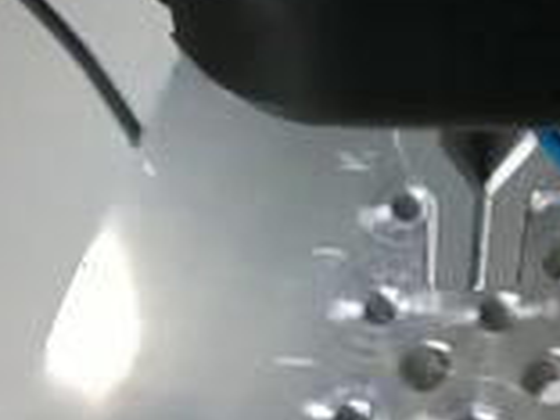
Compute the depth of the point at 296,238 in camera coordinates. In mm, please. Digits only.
192

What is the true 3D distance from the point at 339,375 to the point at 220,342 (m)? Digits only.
0.024

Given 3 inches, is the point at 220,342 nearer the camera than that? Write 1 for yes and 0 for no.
0

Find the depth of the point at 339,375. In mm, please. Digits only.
172

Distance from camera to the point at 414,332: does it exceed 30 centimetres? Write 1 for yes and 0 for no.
0

